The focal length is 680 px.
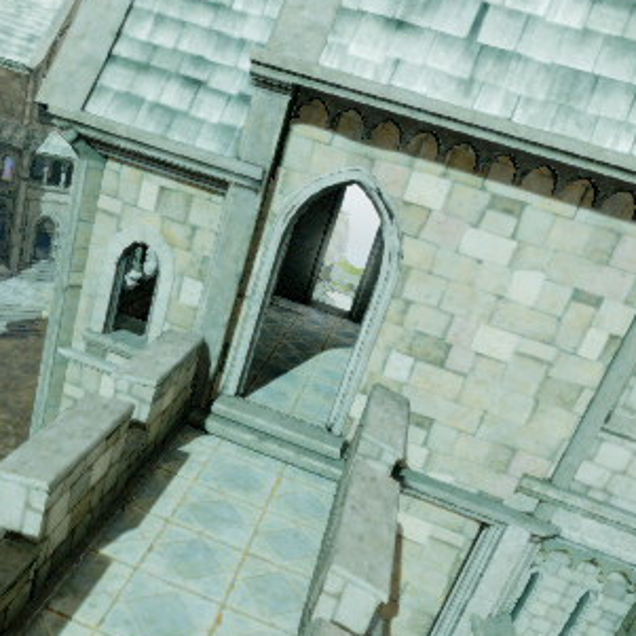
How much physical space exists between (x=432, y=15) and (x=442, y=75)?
0.88 m

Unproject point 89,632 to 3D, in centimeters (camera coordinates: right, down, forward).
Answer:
(-242, 332, 680)

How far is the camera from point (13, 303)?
149ft

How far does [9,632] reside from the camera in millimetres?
6414

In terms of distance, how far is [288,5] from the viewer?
9600 millimetres

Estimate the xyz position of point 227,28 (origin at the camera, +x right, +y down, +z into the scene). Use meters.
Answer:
(-1.49, -4.57, 10.79)

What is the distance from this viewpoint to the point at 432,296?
35.2ft

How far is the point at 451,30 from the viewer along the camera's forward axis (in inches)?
377

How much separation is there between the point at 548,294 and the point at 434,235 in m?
1.89

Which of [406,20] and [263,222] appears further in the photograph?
[263,222]

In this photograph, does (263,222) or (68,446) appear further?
(263,222)

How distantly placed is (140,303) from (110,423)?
762 cm

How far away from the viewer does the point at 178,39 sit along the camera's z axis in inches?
424

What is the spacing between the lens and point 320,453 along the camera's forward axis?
11.3m

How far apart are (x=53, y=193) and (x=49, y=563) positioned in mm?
48212

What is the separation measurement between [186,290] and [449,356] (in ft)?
14.6

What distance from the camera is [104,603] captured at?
23.7ft

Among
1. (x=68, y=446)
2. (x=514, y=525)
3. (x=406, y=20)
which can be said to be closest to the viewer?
(x=68, y=446)

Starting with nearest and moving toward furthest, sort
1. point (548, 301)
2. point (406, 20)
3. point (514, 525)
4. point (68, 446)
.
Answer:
point (68, 446)
point (406, 20)
point (548, 301)
point (514, 525)

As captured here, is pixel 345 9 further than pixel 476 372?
No

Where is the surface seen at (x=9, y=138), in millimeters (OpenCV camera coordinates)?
(-22663, -13090, 47820)

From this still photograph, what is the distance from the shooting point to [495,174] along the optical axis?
10.1 metres

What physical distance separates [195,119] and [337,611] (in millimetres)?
7364
